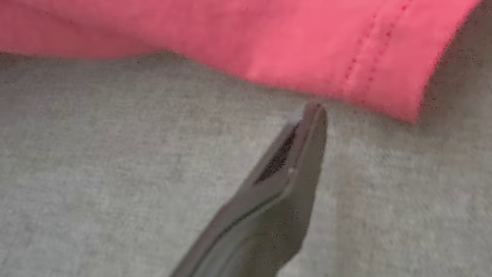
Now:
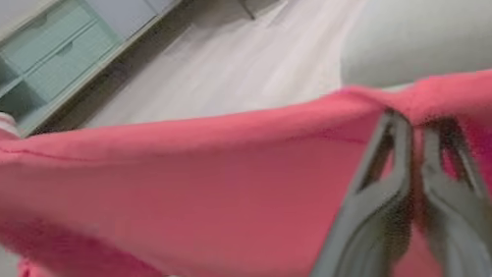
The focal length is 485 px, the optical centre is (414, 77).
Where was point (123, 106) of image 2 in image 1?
out of view
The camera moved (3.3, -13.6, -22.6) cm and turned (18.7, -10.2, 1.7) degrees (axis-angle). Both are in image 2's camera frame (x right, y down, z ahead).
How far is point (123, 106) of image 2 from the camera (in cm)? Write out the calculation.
Match in image 1: out of view, so can't triangulate
Depth ~ 212.0 cm
